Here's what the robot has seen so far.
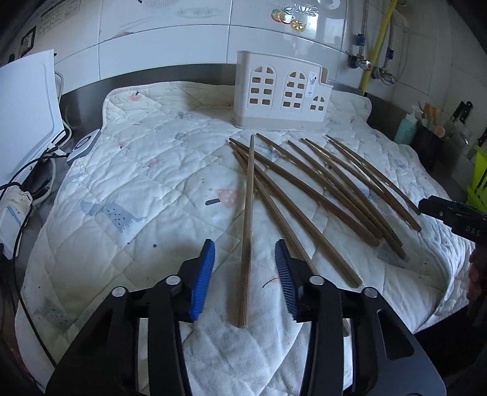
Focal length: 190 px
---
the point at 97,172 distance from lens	20 cm.
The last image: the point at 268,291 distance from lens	12 cm.
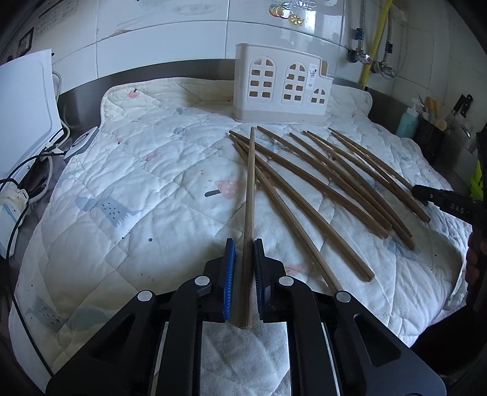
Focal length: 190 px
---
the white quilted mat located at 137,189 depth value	16 cm.
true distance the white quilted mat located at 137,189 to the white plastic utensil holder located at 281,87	27 cm.
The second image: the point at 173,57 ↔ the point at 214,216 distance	41 cm.
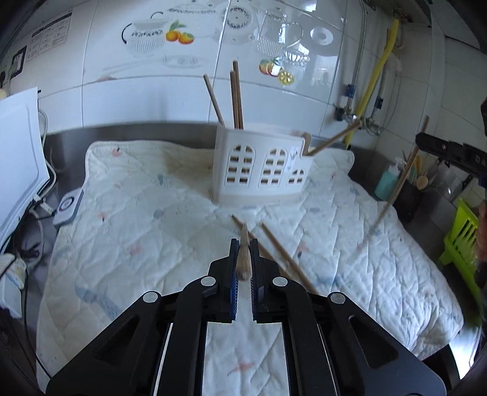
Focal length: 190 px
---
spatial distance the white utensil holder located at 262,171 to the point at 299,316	29 cm.
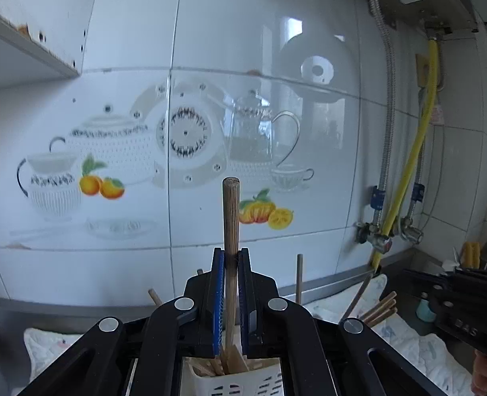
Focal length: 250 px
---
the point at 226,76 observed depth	31 cm.
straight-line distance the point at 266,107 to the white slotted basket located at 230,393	39 cm.
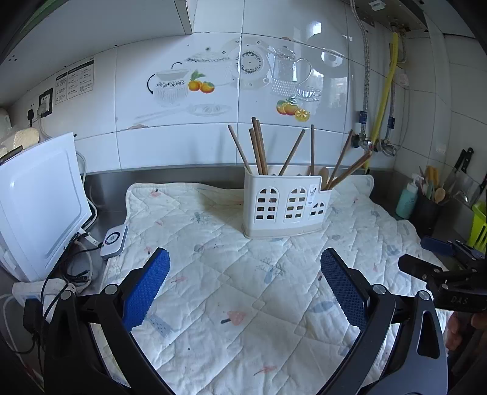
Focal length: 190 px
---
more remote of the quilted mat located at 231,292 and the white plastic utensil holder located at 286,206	The white plastic utensil holder.
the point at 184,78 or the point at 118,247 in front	The point at 118,247.
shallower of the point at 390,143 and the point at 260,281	The point at 260,281.
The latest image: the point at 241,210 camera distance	49 cm.
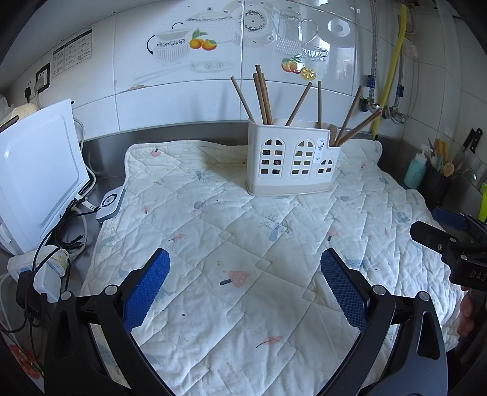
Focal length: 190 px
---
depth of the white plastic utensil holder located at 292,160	34 cm.
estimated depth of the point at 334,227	30 cm.
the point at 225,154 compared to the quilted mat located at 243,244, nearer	The quilted mat located at 243,244.
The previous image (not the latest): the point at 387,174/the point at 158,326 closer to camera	The point at 158,326.
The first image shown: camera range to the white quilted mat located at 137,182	19 cm.
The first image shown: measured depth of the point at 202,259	9 cm.
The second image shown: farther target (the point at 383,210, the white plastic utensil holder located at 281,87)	The white plastic utensil holder located at 281,87.
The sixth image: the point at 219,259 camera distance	25 cm.
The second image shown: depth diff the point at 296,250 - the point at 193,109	-23 cm.
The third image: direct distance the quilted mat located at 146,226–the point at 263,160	22 cm.
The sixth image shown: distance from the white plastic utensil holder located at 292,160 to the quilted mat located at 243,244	18 cm.
